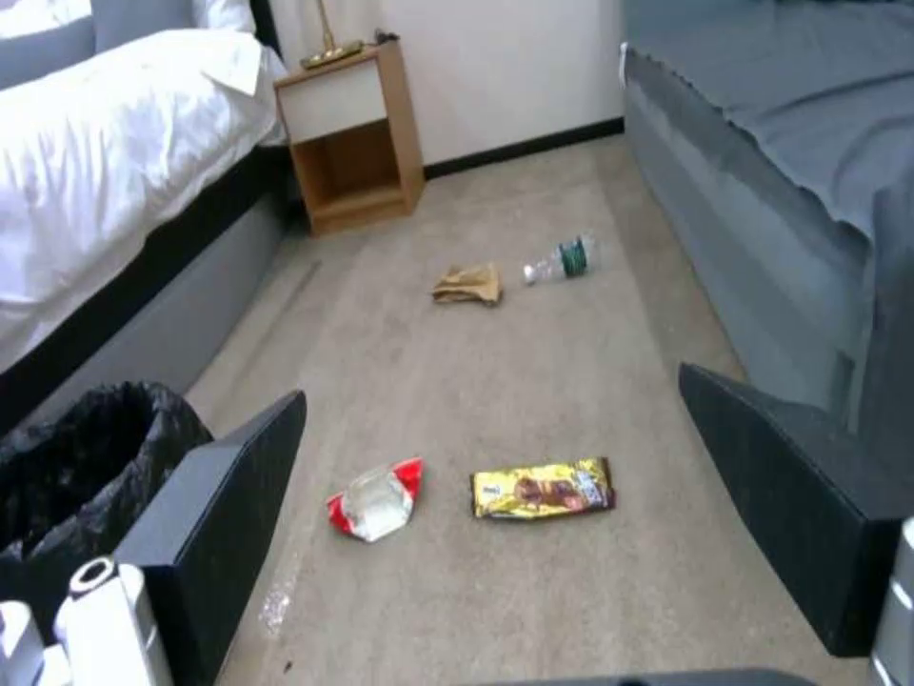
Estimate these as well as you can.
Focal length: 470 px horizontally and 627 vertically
Query: How long is the red-and-white wrapper at (376,499), measured along its longest visible side?
Result: roughly 144 millimeters
Query: how long is the gold-brown snack wrapper at (543,489) actually, not in the image
Result: roughly 200 millimeters
Query: Let me know the depth of the red-and-white wrapper at (376,499).
Result: roughly 714 millimeters
Query: Let me check the distance from the trash bin to the red-and-white wrapper at (376,499).
Result: roughly 397 millimeters
Query: What depth does the camera see the gold-brown snack wrapper at (543,489) at?
Result: roughly 683 millimeters
